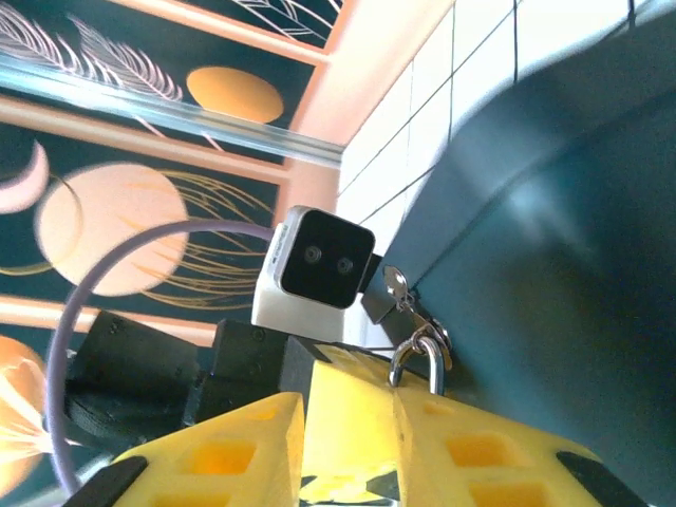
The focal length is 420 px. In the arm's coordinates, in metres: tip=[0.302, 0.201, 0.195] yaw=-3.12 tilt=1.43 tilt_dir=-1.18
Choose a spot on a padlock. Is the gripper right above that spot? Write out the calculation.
Padlock: pixel (436, 367)
Going straight down, the gripper lands: right of the image
Offset right in the image: about -0.013 m
Offset up in the image: about 0.023 m
Image right, in the arm's axes = (cos(yaw), sin(yaw)) = (cos(-3.12), sin(-3.12)) = (-1.000, -0.022)
Image up, in the arm's axes = (-sin(yaw), cos(yaw)) = (0.022, -1.000)
Move = offset right * image right + offset up * image up = -0.013 * (-1.000, -0.022) + 0.023 * (0.022, -1.000) = (0.014, -0.023) m
Goal = tip + move = (0.302, 0.201) + (0.014, -0.023) = (0.316, 0.178) m
Length of the move = sqrt(0.014^2 + (-0.023)^2) = 0.027 m
Lined up (within 0.02 m)? 0.027 >= 0.02, so no
